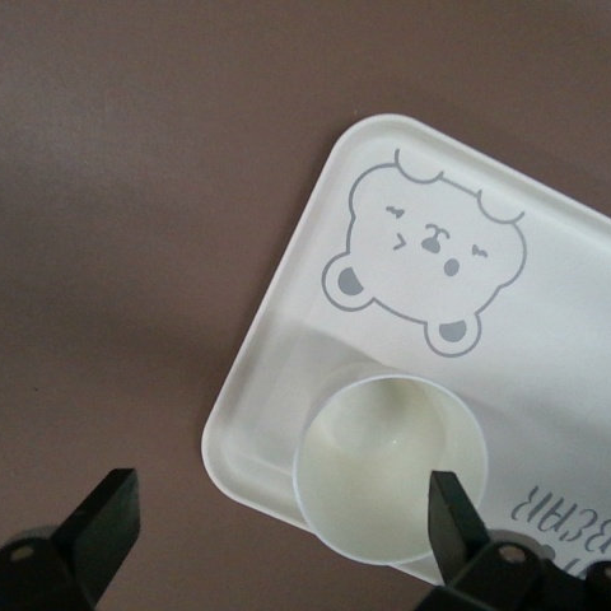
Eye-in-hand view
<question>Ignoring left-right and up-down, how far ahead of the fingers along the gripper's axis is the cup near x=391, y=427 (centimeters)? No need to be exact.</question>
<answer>That'd be 10cm.</answer>
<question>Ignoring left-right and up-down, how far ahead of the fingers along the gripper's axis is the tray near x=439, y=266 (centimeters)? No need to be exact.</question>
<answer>That'd be 11cm.</answer>
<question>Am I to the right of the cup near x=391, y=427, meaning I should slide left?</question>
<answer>no</answer>
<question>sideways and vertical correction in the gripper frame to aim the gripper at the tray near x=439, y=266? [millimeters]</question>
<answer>To line the gripper up with the tray near x=439, y=266 in its own frame, it should move 77mm right and 77mm up.</answer>
